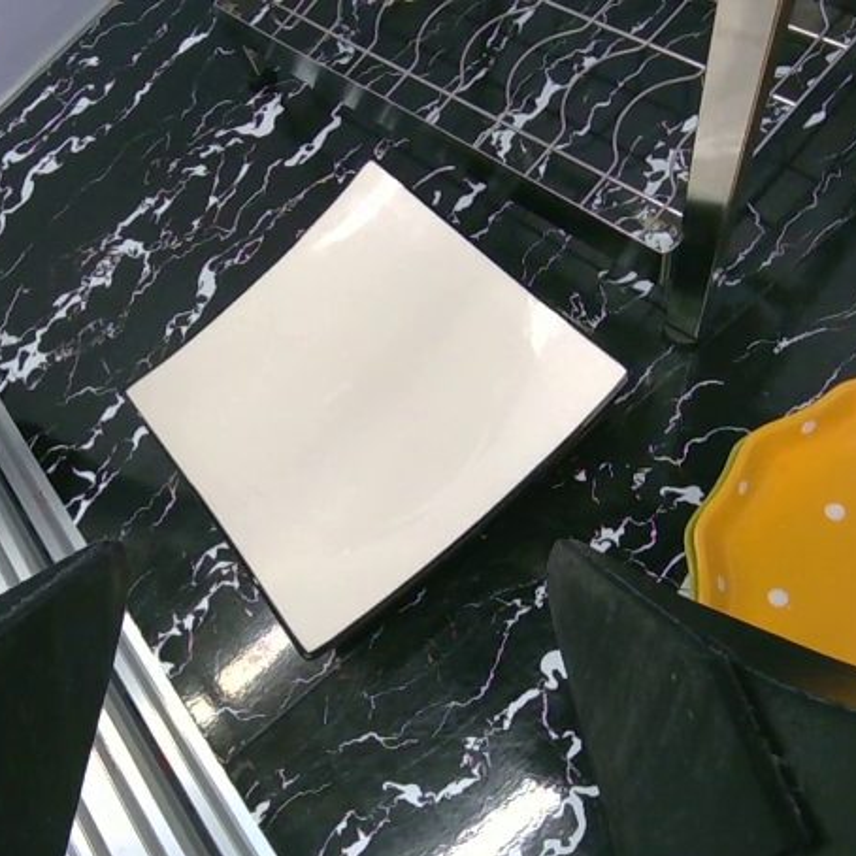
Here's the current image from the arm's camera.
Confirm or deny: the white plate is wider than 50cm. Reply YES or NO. NO
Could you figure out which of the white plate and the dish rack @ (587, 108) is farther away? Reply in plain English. The dish rack is more distant.
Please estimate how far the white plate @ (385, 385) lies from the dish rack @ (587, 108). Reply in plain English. roughly 24.0cm
